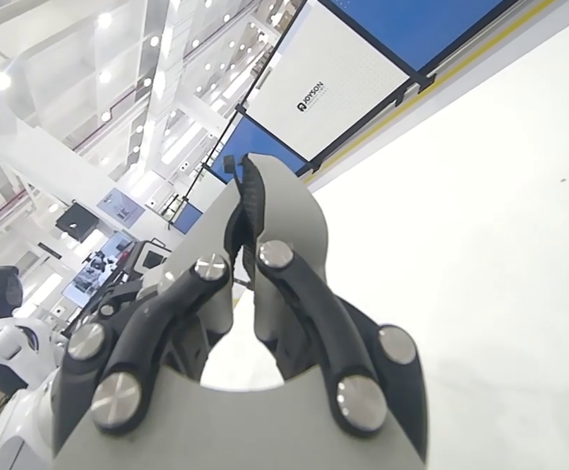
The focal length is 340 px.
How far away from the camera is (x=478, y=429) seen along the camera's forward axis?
7.95 inches

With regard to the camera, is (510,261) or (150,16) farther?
(150,16)

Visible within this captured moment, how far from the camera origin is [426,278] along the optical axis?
296 mm

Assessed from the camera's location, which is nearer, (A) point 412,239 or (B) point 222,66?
(A) point 412,239

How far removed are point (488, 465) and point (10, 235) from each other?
849.8 centimetres

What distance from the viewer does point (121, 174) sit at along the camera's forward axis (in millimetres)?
7261

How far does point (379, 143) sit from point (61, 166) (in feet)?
17.809

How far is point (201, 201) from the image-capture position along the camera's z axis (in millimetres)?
4967

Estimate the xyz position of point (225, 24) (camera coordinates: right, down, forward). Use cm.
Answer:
(-141.6, -528.8, 705.8)

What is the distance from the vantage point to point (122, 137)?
278.96 inches

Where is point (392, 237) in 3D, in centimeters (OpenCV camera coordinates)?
(11.8, -0.2, 36.8)

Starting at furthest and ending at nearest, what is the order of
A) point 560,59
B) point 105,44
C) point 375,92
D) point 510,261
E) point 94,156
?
point 94,156 → point 105,44 → point 375,92 → point 560,59 → point 510,261

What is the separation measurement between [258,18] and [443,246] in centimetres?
890.0

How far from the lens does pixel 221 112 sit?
7.360m

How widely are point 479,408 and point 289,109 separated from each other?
9.892 ft

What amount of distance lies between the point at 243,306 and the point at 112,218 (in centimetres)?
563.9

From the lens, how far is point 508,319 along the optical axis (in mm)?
221

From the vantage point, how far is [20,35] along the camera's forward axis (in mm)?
4095

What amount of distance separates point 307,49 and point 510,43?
1.314 metres

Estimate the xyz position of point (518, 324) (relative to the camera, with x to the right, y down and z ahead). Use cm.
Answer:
(13.7, 4.9, 21.5)

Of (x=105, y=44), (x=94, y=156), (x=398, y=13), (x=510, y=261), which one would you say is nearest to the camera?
(x=510, y=261)

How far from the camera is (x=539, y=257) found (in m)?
0.225

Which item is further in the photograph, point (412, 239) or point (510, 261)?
point (412, 239)
